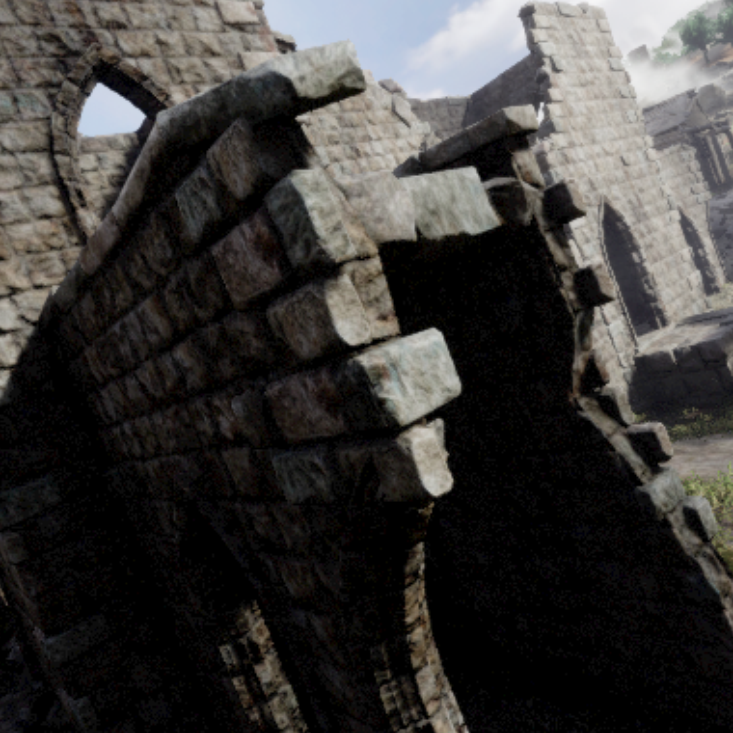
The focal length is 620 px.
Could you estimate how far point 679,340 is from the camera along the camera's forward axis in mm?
15196

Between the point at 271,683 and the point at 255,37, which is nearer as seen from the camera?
the point at 271,683

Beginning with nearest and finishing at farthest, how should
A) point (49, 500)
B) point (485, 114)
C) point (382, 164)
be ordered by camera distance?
point (49, 500)
point (382, 164)
point (485, 114)

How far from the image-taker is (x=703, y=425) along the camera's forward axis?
12.7 metres

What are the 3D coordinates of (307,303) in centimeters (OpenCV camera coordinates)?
(-28, -32, 305)

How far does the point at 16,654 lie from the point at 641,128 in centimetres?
2062

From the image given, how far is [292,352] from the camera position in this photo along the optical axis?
329cm

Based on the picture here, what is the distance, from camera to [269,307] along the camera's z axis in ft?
11.0

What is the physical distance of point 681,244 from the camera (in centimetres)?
1840

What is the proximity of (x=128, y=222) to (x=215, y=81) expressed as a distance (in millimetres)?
6030

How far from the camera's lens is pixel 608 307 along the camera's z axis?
15.4 metres

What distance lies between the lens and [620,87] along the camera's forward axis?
58.2 feet

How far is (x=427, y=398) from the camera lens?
296 centimetres

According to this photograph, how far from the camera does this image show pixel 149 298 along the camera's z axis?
4.73 metres

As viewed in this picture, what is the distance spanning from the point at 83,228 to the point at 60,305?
1.85m

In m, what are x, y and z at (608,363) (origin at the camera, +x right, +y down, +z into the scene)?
(6.09, -0.12, 15.00)

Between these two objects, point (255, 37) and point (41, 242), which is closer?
point (41, 242)

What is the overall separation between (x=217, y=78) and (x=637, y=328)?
14600mm

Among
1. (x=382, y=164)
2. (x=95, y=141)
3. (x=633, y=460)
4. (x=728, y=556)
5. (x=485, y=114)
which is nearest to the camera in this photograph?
(x=633, y=460)

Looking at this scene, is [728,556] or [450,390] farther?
[728,556]

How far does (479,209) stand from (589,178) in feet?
44.3

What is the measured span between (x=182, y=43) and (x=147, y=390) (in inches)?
249

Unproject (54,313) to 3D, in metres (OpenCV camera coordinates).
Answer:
(-3.28, -0.60, 6.84)
